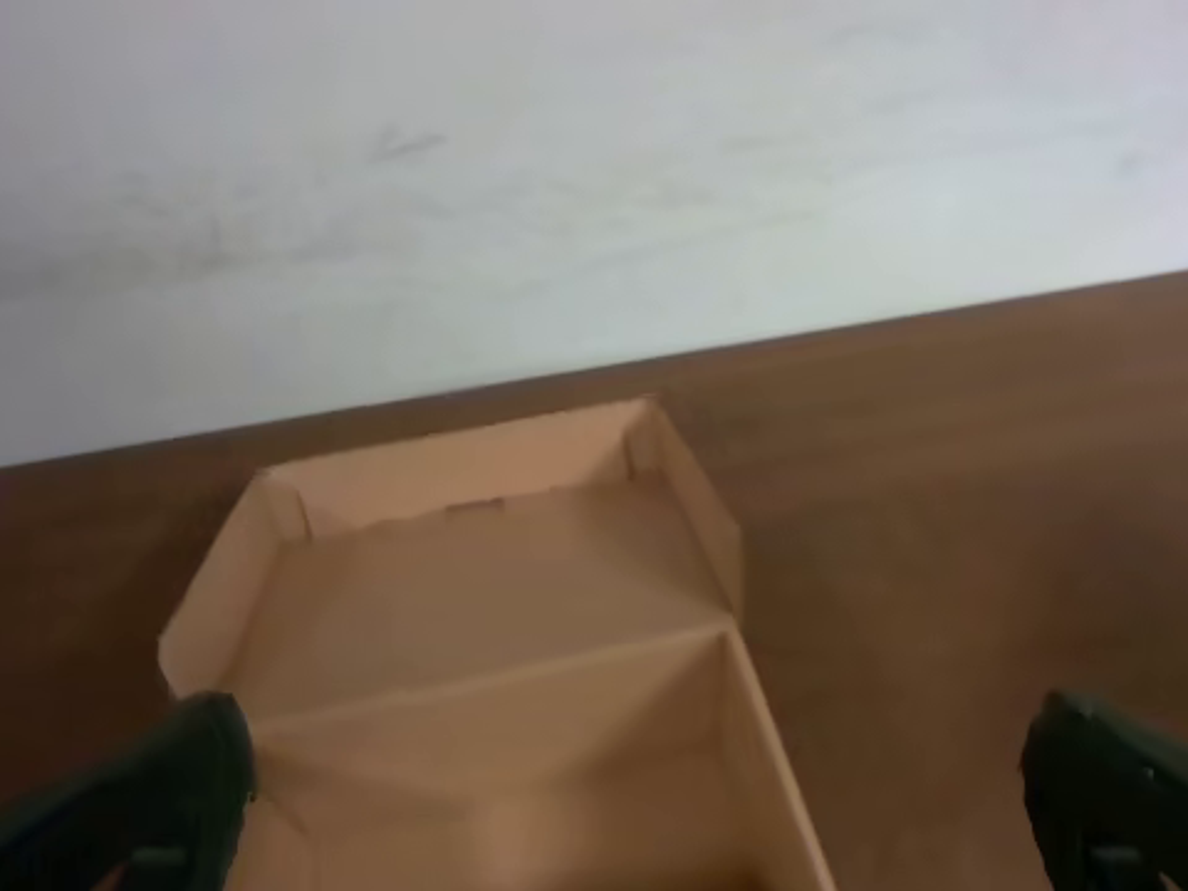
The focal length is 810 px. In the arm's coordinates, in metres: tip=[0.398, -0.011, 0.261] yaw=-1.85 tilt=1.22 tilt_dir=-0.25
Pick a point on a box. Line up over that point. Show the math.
Box: pixel (459, 610)
Going straight down, the gripper lands: below the image
Offset right in the image ≈ -0.087 m
Offset up in the image ≈ 0.136 m
Image right, in the arm's axes = (cos(yaw), sin(yaw)) = (cos(-1.85), sin(-1.85)) = (-0.276, -0.961)
Image up, in the arm's axes = (-sin(yaw), cos(yaw)) = (0.961, -0.276)
Move = offset right × image right + offset up × image up = -0.087 × (-0.276, -0.961) + 0.136 × (0.961, -0.276) = (0.155, 0.046) m
Target = tip + move = (0.398, -0.011) + (0.155, 0.046) = (0.553, 0.035) m
Distance to move = √(0.155² + 0.046²) = 0.162 m
Lined up to begin with (within 0.02 m)? 0.162 ≥ 0.02, so no
